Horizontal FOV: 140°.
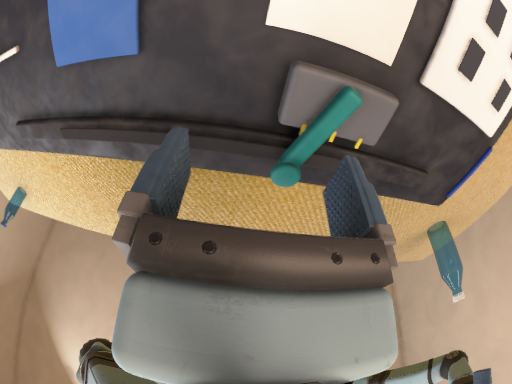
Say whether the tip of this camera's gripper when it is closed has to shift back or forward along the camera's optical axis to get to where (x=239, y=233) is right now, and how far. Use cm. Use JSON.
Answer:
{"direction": "back", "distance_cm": 6.3}

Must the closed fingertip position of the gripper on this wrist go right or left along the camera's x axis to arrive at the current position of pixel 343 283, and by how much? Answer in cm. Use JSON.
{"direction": "right", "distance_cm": 2.4}

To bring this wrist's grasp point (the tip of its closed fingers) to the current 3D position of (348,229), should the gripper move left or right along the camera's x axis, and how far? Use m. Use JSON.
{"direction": "right", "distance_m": 0.045}

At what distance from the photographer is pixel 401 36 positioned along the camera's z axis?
0.349ft

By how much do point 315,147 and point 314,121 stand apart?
2.2cm

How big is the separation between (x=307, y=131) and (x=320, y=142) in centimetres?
1.4

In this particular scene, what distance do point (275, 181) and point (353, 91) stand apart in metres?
0.103

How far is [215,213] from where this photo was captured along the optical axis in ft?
1.278

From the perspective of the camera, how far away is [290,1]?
10.2 cm

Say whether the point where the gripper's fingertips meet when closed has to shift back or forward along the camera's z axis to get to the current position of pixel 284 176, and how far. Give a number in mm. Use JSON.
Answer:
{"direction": "forward", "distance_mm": 54}

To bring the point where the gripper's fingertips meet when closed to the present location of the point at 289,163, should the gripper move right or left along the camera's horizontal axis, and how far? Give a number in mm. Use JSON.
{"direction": "right", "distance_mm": 24}

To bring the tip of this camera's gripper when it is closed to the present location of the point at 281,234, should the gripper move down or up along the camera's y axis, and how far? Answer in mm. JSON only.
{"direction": "down", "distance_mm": 33}

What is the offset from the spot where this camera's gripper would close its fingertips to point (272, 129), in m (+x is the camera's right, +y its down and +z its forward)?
(0.011, -0.041, 0.063)

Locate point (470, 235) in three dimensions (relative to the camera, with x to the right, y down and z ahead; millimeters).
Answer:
(1764, 358, 1041)

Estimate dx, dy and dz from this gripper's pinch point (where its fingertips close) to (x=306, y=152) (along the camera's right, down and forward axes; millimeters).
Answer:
(38, -15, 42)

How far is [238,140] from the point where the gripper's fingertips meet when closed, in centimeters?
6.6

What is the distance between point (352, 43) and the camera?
121 mm

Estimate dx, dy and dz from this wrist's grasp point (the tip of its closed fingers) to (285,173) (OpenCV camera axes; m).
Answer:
(0.021, 0.002, 0.051)

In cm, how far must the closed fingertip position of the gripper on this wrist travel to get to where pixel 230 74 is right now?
8.5

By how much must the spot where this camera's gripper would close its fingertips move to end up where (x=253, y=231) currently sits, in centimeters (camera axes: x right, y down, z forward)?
(-0.6, 3.1, -6.2)
